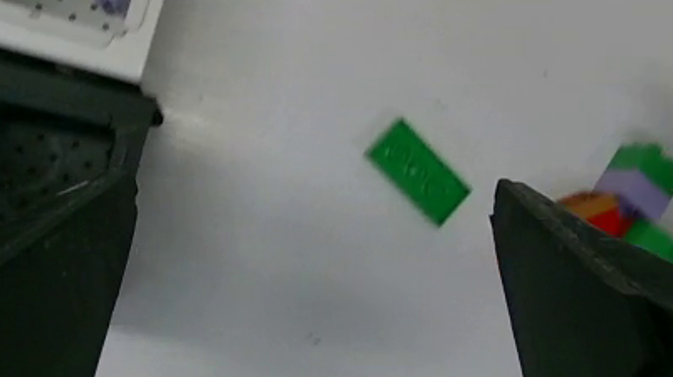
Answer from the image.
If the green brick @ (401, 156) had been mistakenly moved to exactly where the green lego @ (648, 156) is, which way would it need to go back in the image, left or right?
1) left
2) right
1

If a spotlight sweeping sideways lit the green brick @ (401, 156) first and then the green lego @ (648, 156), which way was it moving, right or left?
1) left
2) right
2

